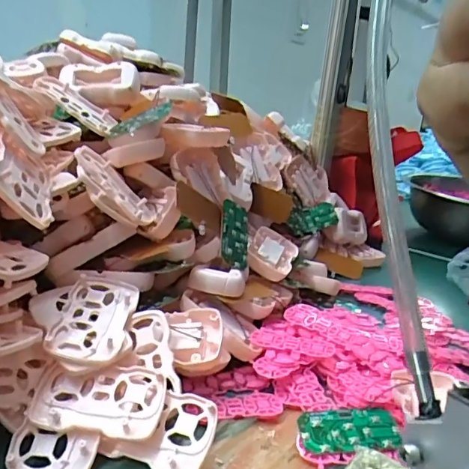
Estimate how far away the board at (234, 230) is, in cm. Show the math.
Edge pixels: (233, 201), (231, 268)
True size: about 7.0 cm
Size in the image = sqrt((233 - 231)^2 + (268 - 201)^2) = 67 px
Focal length: about 480 px
Depth = focal length * true size / size in the image = 480 * 7.0 / 67 = 50.1 cm
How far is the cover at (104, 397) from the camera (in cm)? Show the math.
Edge pixels: (33, 395), (163, 408)
True size: about 9.2 cm
Size in the image = sqrt((163 - 33)^2 + (408 - 395)^2) = 131 px
Depth = focal length * true size / size in the image = 480 * 9.2 / 131 = 33.7 cm
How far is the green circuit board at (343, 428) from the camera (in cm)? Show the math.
Edge pixels: (299, 434), (397, 427)
True size: about 7.4 cm
Size in the image = sqrt((397 - 299)^2 + (434 - 427)^2) = 98 px
Depth = focal length * true size / size in the image = 480 * 7.4 / 98 = 36.2 cm
